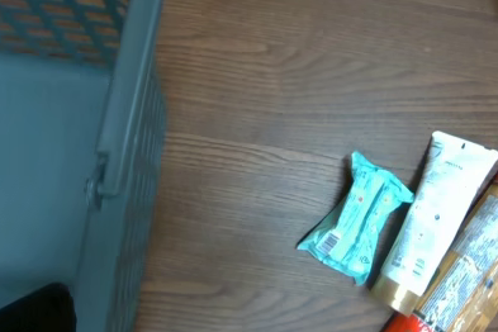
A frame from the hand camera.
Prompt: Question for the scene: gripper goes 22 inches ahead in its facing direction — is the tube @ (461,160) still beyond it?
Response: No.

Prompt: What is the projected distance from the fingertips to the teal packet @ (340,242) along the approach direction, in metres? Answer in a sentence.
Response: In the gripper's forward direction, the gap from the tips to the teal packet @ (340,242) measures 0.285 metres.

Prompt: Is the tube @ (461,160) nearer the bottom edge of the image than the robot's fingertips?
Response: No.

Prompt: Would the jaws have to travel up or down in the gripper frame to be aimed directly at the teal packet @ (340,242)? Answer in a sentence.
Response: In the tool frame, pointing straight at the teal packet @ (340,242) requires the gripper to move down.

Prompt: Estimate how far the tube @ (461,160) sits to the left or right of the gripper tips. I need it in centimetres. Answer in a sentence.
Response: Lining my fingers up with the tube @ (461,160) takes a sideways move of 20.1 centimetres right.

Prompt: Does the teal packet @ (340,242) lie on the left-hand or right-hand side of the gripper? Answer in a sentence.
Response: The lateral correction needed for the teal packet @ (340,242) is to the right.

